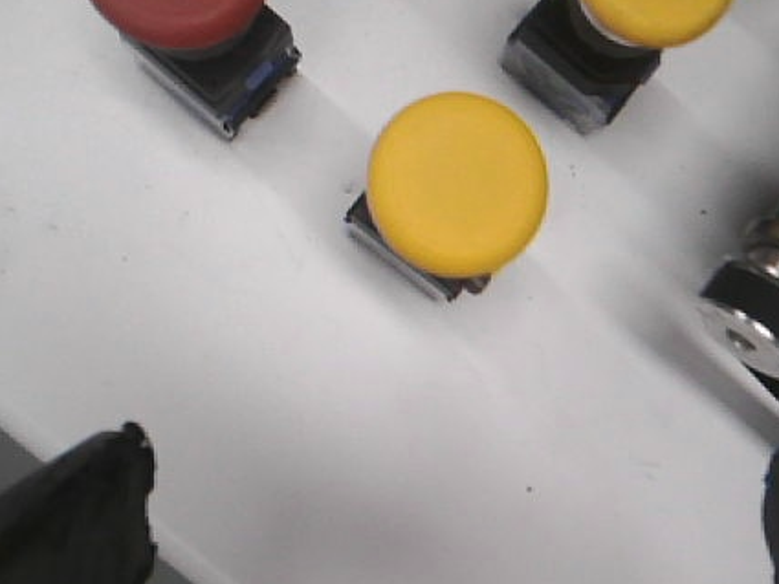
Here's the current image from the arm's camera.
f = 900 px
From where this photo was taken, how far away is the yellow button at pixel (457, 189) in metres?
0.189 m
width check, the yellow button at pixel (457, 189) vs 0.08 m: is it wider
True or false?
False
